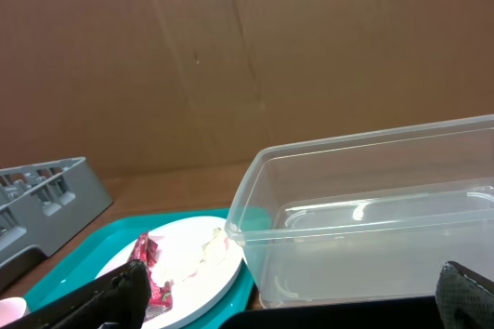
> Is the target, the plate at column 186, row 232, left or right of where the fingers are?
For alignment with the plate at column 186, row 232, the direction of travel is left.
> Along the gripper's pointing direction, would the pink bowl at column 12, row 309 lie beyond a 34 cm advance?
no
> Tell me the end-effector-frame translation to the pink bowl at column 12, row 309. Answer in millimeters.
In the gripper frame, the offset from the fingertips to the pink bowl at column 12, row 309 is 289 mm left, 192 mm down and 145 mm forward.
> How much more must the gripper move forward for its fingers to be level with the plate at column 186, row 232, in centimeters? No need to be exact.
The approach depth from the fingertips to the plate at column 186, row 232 is about 28 cm.
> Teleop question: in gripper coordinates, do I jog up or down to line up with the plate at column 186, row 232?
In the gripper's frame, pointing straight at the plate at column 186, row 232 requires the gripper to move down.
